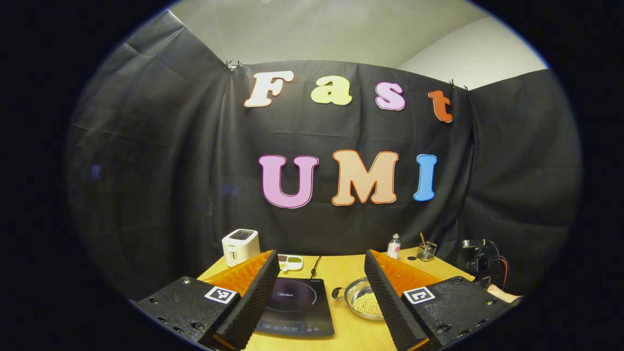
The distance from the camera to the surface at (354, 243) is 84.3 centimetres.
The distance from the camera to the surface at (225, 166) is 86.6 centimetres.
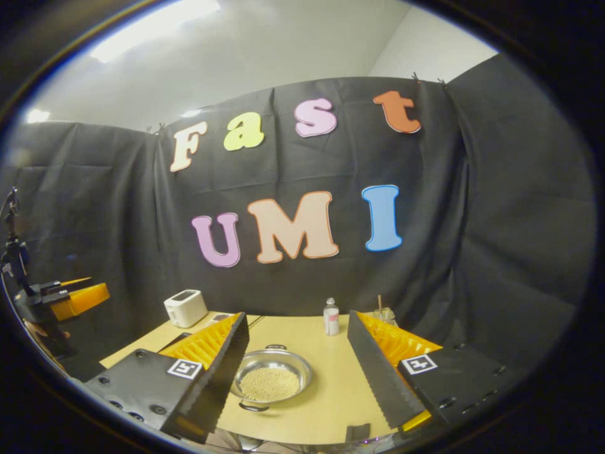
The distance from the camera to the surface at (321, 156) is 83.9 centimetres.
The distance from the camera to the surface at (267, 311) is 96.2 centimetres.
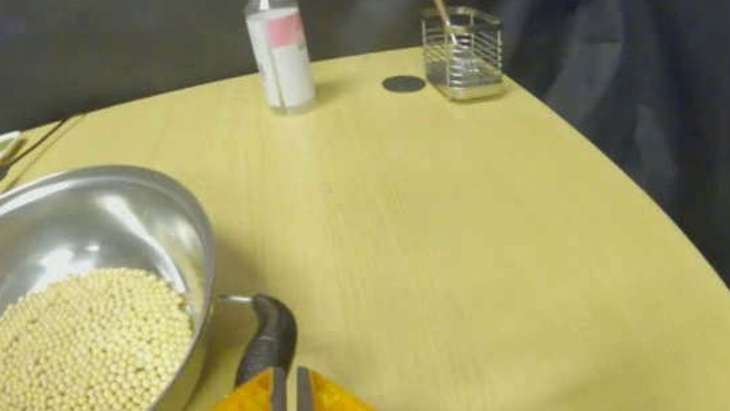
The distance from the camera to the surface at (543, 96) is 72.7 centimetres.
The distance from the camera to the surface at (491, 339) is 23.2 centimetres.
